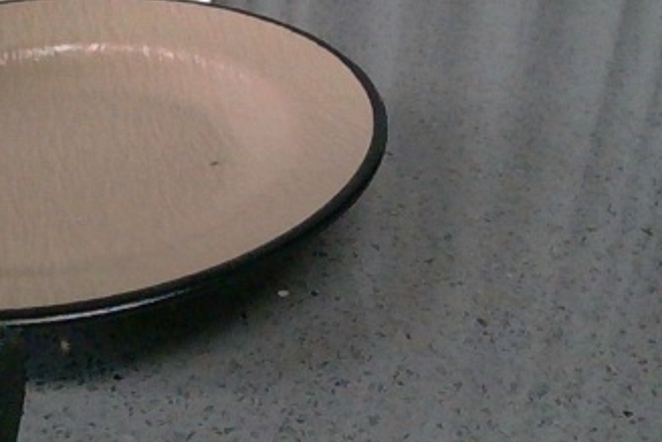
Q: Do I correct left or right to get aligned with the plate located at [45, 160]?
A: Left.
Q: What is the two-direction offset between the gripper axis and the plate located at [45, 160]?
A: Left: 93 millimetres, down: 80 millimetres.
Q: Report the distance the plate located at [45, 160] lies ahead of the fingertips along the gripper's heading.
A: 192 millimetres.
